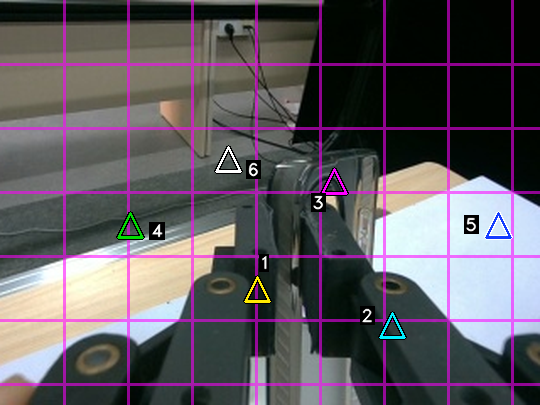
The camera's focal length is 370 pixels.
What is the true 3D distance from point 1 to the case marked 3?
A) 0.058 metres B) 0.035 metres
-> A) 0.058 metres
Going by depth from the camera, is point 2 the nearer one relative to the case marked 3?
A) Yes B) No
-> A) Yes
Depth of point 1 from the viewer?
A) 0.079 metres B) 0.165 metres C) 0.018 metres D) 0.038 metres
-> A) 0.079 metres
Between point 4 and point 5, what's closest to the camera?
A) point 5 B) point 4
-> A) point 5
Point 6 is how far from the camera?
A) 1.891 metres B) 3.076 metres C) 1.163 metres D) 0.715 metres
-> A) 1.891 metres
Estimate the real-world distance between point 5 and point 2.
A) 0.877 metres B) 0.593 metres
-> B) 0.593 metres
